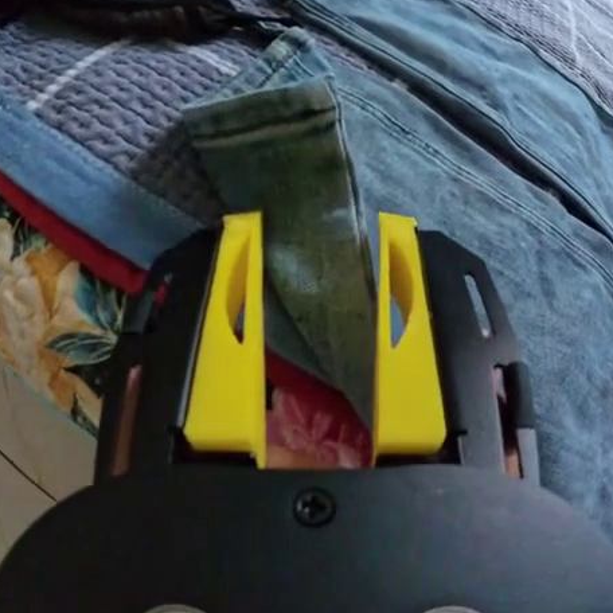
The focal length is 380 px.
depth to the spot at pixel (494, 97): 25.1 cm
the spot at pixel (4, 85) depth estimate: 16.7 cm
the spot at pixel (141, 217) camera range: 17.4 cm
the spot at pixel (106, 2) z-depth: 18.3 cm
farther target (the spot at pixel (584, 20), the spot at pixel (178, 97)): the spot at pixel (584, 20)
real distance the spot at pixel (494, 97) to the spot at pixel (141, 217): 27.8 cm
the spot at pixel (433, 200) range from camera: 21.0 cm
